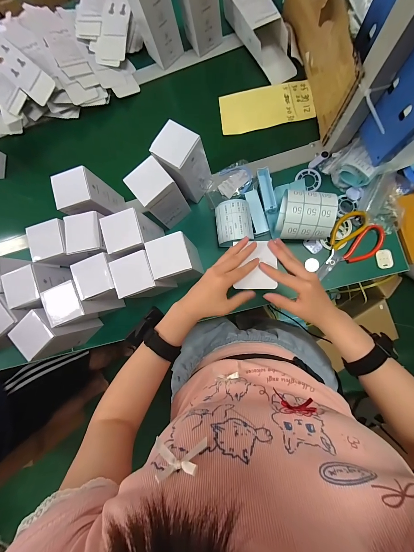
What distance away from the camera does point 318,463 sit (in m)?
0.18

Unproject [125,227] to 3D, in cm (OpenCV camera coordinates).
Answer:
(-14.9, -8.9, 43.4)

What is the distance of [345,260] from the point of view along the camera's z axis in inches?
20.69

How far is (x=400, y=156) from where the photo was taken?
0.47m

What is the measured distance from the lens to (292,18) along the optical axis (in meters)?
0.54

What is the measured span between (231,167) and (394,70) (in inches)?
12.50

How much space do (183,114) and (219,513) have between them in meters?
0.86

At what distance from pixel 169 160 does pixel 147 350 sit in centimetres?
33.1

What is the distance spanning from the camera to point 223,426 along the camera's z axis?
0.21 metres

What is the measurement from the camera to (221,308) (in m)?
0.36

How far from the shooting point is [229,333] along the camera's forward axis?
0.46 m

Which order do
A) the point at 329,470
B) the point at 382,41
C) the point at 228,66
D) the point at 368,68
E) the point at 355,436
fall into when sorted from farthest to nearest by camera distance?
1. the point at 228,66
2. the point at 368,68
3. the point at 382,41
4. the point at 355,436
5. the point at 329,470

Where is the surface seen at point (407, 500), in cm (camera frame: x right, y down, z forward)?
(13.0, 14.5, 15.5)

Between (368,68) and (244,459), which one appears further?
(368,68)

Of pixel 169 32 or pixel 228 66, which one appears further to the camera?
pixel 228 66

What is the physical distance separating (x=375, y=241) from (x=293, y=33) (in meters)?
0.51

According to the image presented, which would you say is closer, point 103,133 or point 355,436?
point 355,436

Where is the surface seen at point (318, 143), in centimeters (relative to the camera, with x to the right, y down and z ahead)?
(26.1, -31.0, 55.8)

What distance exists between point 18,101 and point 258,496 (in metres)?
0.90

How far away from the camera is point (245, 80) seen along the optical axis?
2.172 feet

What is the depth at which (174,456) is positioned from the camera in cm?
19.4

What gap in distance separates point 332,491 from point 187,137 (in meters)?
0.49

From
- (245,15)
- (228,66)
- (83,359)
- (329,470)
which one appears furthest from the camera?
(83,359)
